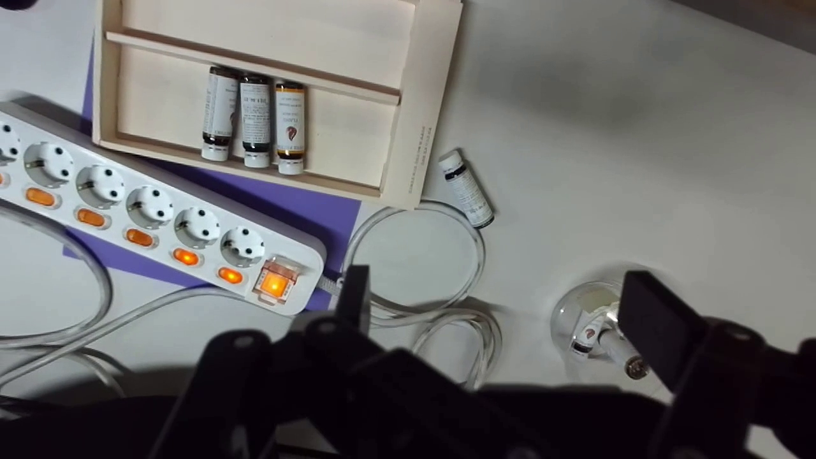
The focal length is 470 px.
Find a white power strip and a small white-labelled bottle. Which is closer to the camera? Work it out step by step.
White power strip: at (89, 187), depth ≈ 40.9 cm
Small white-labelled bottle: at (468, 193), depth ≈ 45.0 cm
Compare the depths: 40.9 < 45.0
Closer to the camera: white power strip
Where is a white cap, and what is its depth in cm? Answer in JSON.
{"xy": [290, 167], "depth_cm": 42.3}
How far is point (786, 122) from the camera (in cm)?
48.2
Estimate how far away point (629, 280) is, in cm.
15.6
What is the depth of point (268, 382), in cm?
10.8
